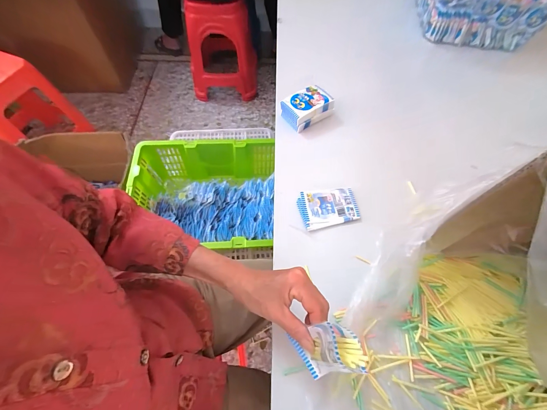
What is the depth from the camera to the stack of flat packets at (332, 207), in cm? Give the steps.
Edges: (299, 212), (355, 199)
Actual span across the view ≈ 11.1 cm
Apparent span = √((355 - 299)² + (212 - 199)²) = 57 px
Focal length ≈ 260 px
Distance from the camera = focal length · actual span / apparent span = 260 · 11.1 / 57 = 50.6 cm
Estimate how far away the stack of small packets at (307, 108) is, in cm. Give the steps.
Edges: (284, 119), (329, 94)
Actual span across the view ≈ 12.0 cm
Apparent span = √((329 - 284)² + (119 - 94)²) = 51 px
Distance from the camera = focal length · actual span / apparent span = 260 · 12.0 / 51 = 61.2 cm
